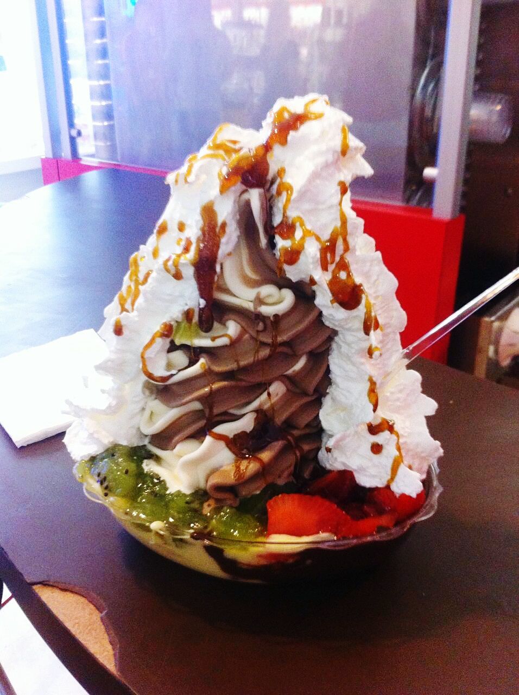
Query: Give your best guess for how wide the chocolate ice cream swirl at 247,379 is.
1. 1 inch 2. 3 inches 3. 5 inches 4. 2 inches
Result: 2
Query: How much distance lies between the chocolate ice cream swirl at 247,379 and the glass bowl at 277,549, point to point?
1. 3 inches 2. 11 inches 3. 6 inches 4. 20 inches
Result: 1
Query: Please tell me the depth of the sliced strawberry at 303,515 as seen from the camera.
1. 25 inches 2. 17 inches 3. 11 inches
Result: 2
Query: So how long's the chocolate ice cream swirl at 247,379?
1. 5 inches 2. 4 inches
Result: 1
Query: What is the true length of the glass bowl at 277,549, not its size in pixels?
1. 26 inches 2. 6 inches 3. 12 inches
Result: 2
